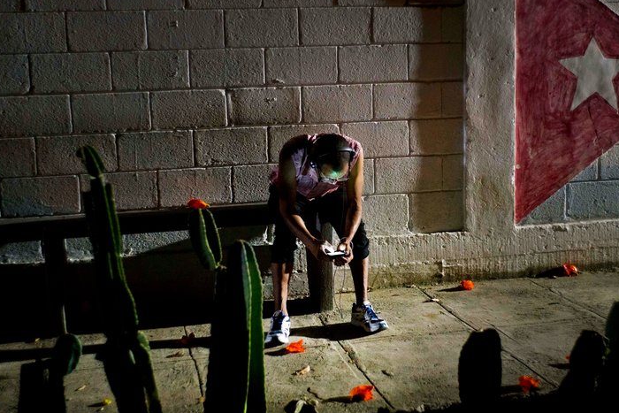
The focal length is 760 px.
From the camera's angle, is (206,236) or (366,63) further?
(366,63)

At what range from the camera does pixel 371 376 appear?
4.00 meters

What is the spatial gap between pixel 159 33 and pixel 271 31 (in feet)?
2.40

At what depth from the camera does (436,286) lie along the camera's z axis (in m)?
5.58

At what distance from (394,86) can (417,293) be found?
4.85 ft

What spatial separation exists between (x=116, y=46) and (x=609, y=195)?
380cm

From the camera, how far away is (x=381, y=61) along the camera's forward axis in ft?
17.5

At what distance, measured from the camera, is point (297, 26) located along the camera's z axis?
5181 mm

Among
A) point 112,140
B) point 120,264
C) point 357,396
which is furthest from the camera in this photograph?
point 112,140

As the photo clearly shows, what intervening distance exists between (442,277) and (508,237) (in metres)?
0.59

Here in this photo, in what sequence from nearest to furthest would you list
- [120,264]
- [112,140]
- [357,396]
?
[120,264] < [357,396] < [112,140]

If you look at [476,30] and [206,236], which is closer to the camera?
[206,236]

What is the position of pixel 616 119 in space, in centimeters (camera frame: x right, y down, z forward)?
(235, -66, 574)

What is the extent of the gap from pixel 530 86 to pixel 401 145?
1.07 m

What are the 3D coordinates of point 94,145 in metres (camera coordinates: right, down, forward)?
(-1.39, -0.39, 5.01)

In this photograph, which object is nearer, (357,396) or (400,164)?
(357,396)

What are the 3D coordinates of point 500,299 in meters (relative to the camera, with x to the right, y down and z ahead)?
(1.33, 0.64, 5.24)

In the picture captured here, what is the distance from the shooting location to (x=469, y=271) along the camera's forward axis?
18.5ft

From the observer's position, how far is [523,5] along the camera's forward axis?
5.45 m

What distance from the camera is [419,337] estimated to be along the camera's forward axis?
179 inches

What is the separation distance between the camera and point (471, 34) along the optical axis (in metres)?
5.38

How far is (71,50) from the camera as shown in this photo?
16.3 ft

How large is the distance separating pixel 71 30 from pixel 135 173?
990 millimetres
